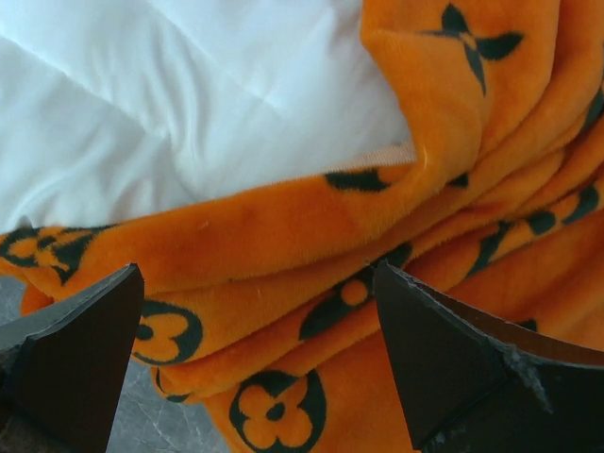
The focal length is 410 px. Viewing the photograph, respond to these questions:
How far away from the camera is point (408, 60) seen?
0.162 metres

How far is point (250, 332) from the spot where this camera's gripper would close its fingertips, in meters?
0.049

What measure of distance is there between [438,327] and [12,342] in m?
0.092

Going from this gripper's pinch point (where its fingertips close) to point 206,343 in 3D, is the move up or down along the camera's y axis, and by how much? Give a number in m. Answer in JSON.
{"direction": "down", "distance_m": 0.038}

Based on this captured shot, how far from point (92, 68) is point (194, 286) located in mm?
118

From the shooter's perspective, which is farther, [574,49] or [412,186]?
[574,49]

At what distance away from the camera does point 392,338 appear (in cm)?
13.3

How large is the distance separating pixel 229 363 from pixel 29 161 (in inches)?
5.22

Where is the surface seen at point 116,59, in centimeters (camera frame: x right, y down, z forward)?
(-9.1, -8.2, 19.1)

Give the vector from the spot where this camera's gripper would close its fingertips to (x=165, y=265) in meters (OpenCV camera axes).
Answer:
(-0.040, -0.001, 0.015)

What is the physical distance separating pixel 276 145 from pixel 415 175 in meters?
0.078

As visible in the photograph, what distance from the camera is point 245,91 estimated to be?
20.5cm

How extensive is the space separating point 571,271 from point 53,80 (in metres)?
0.261

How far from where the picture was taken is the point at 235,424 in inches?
8.20

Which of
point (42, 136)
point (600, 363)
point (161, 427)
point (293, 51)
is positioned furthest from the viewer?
point (161, 427)

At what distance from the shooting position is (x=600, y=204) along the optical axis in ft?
0.646

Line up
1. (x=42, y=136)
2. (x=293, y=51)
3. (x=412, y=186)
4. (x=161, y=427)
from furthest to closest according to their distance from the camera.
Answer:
(x=161, y=427) > (x=293, y=51) > (x=42, y=136) > (x=412, y=186)

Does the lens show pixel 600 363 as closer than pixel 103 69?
Yes

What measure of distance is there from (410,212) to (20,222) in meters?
0.176

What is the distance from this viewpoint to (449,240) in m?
0.189

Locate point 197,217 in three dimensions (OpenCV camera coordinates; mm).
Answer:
(-43, -4, 165)

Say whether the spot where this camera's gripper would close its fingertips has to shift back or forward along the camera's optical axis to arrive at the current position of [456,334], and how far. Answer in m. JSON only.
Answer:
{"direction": "back", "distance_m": 0.057}

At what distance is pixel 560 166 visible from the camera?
0.196 meters

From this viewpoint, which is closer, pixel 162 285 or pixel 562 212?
pixel 162 285

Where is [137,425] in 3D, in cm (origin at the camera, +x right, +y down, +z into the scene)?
(-11.8, 14.3, 28.0)

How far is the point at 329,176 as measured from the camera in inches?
6.51

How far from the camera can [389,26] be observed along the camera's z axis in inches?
6.97
